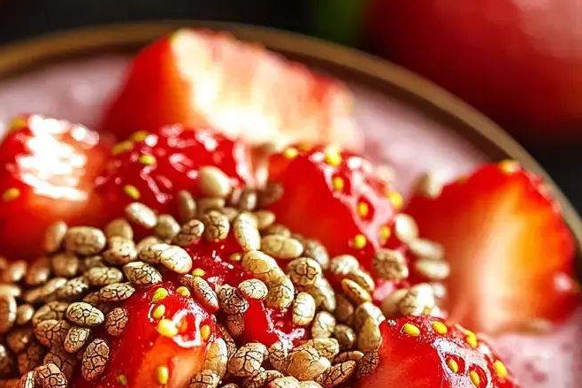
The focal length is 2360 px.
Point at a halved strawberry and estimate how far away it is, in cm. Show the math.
Location: (233, 93)
Endpoints: (126, 79), (352, 110)
Apparent span = √((352 − 126)² + (110 − 79)²) = 228 px
Real span ≈ 3.4 cm
Depth = focal length × real span ÷ apparent span = 2360 × 3.4 ÷ 228 = 35.2 cm
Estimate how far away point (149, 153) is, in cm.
32.9
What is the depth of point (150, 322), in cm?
30.6
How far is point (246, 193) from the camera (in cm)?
32.8
